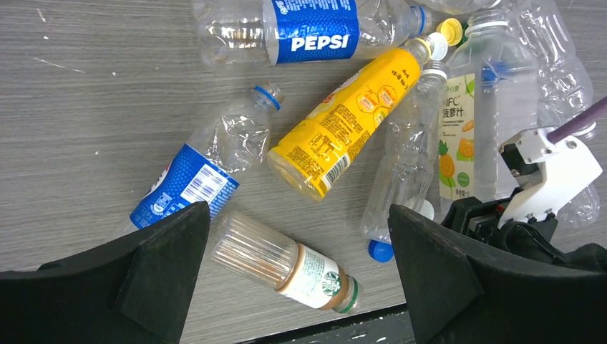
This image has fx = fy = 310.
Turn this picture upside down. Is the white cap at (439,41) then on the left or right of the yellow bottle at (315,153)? left
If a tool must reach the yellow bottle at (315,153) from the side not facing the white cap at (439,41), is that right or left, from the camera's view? left
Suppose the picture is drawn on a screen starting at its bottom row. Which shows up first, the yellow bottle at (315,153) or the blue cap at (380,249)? the blue cap
